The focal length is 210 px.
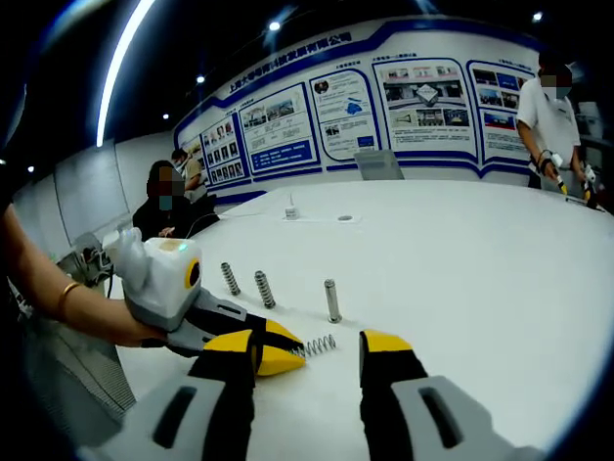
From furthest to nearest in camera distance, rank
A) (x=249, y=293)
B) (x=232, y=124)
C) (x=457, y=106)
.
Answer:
(x=232, y=124)
(x=457, y=106)
(x=249, y=293)

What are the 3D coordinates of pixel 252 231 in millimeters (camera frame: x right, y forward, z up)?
(-167, 617, -3)

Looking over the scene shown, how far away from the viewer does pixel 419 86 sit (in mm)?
1436

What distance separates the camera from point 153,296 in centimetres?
11.7

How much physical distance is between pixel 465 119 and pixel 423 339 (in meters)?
2.203

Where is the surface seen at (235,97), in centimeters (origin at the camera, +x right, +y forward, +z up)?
(-111.1, 255.8, 206.5)

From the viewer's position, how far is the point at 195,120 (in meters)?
3.217

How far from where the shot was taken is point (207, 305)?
18.3 cm

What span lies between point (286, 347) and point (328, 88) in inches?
97.01

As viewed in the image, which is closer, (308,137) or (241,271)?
(241,271)

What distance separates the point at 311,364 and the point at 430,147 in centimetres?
218.4

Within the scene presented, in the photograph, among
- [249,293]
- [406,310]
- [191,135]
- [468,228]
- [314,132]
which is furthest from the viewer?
[191,135]

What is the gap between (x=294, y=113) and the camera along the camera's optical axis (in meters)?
2.259

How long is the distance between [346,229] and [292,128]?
229.3 cm

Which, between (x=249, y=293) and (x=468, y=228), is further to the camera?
(x=468, y=228)

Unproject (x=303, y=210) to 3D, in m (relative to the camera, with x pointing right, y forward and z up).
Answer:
(-0.012, 0.713, 0.068)

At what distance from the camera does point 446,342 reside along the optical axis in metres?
0.156

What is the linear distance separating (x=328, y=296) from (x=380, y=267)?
0.140 m

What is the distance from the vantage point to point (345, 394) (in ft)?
0.452

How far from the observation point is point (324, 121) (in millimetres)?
2144

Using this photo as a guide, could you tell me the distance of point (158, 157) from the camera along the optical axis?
3.677 m

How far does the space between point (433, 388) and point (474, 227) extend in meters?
0.474

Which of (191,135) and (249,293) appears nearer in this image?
(249,293)
